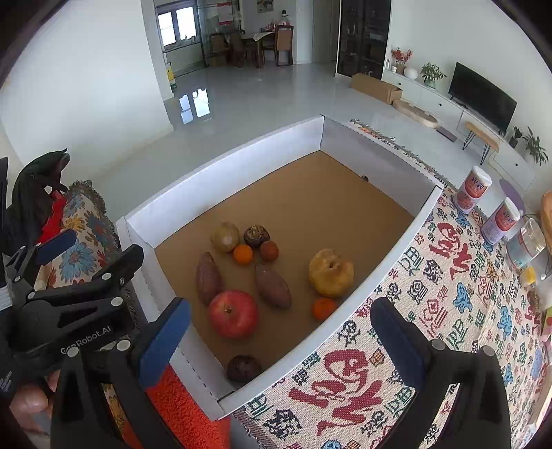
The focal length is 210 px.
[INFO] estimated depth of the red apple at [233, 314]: 23.8 centimeters.
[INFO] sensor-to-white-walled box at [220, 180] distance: 36.1 centimeters.
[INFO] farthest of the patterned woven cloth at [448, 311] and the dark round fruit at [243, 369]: The patterned woven cloth.
